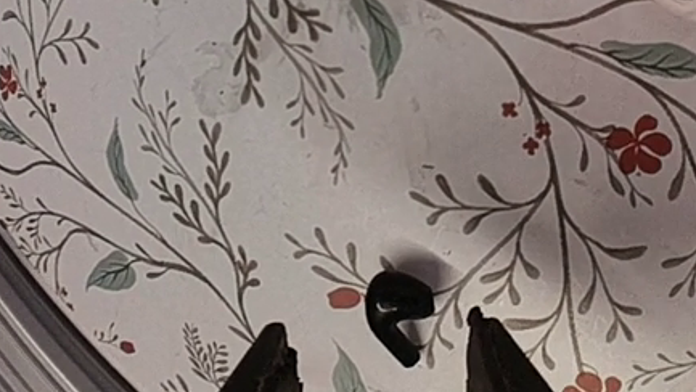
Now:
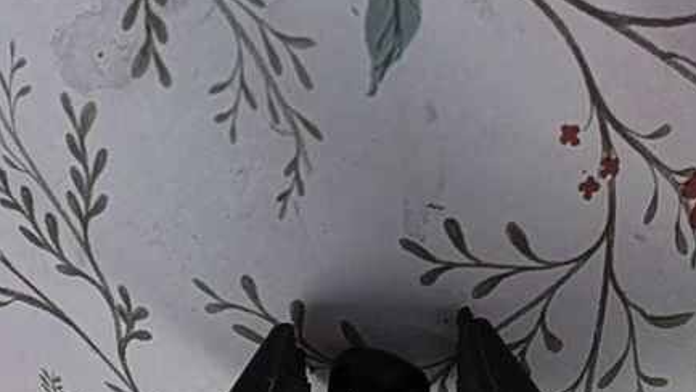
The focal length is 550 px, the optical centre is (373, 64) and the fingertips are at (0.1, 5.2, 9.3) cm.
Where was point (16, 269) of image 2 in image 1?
[170, 245]
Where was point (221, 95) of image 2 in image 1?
[293, 109]
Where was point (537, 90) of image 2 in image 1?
[481, 82]
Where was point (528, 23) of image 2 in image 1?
[467, 40]
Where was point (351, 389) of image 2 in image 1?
[381, 301]
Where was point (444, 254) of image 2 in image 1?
[439, 201]
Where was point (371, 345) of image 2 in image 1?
[401, 274]
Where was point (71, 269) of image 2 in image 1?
[207, 238]
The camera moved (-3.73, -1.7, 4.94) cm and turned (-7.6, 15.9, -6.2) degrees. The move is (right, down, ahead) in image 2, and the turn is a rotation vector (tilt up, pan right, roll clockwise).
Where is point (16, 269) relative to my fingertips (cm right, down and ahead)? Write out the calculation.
In image 1: (170, 245)
Lens distortion: too large to triangulate
Depth ~ 10.0 cm
Right of the camera ~ -8.0 cm
Down from the camera ~ 4.6 cm
From the fingertips = (right, down, depth) - fingertips = (-8.0, 4.6, 10.0) - (0.1, 5.2, 9.3) = (-8.1, -0.6, 0.7) cm
Between the fingers? no
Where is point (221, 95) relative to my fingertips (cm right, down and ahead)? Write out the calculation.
In image 1: (293, 109)
Lens distortion: small
Without the rotation = (293, 109) rotated by (7.6, -15.9, 6.2) degrees = (126, 18)
Shift in x = 126 - 221 = -95 px
Pixels from centre = 126 - 373 = -247 px
Depth = (focal length * move right - pixels from centre * move ahead) / shift = (550 * (-3.73) - (-247) * 4.94) / (-95) = (-2051.5 - (-1220.18)) / (-95) = -831.32 / (-95) = 8.8 cm
Right of the camera = (x - centre x) * depth / focal length = (221 - 373) * 8.8 / 550 = -2.4 cm
Down from the camera = (y - centre y) * depth / focal length = (95 - 64) * 8.8 / 550 = 0.5 cm
From the fingertips = (right, down, depth) - fingertips = (-2.4, 0.5, 8.8) - (0.1, 5.2, 9.3) = (-2.5, -4.7, -0.5) cm
Between the fingers? no
